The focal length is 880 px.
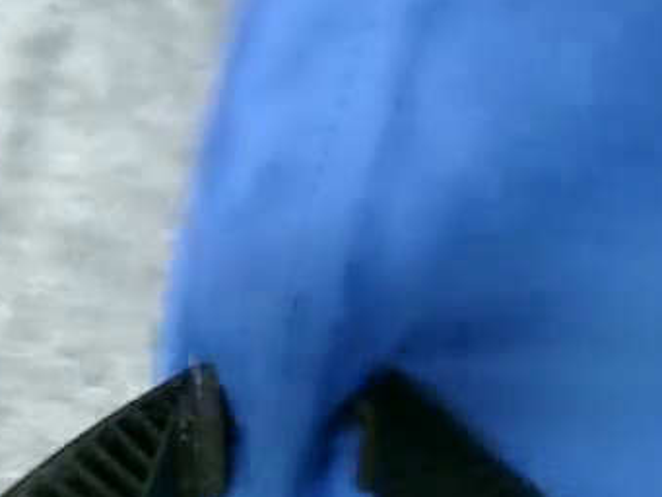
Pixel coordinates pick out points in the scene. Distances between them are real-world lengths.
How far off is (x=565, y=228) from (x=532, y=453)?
3.3 centimetres

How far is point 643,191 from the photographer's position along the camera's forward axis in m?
0.112

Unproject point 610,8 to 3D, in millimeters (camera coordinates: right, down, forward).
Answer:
(31, -27, 102)

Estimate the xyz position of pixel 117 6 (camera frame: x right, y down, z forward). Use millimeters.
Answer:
(-24, -27, 97)

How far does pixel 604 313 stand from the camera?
0.119 meters

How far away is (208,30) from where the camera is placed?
0.100 meters

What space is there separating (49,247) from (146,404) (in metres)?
0.024

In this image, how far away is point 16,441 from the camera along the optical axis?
0.120m

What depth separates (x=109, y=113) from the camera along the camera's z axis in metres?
0.102

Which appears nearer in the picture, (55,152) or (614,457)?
(55,152)

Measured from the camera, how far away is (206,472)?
11.5 cm

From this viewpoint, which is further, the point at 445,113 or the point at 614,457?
the point at 614,457

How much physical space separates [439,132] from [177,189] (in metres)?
0.032

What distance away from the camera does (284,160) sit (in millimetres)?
105

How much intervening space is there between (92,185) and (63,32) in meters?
0.019

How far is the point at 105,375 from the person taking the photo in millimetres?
117

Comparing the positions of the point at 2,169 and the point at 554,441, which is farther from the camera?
the point at 554,441

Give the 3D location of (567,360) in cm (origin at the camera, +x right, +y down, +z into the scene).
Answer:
(3.1, 1.5, 12.1)

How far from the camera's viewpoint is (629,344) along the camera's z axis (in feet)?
0.396

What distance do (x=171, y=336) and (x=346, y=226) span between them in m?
0.027

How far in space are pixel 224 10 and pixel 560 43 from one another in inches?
1.51
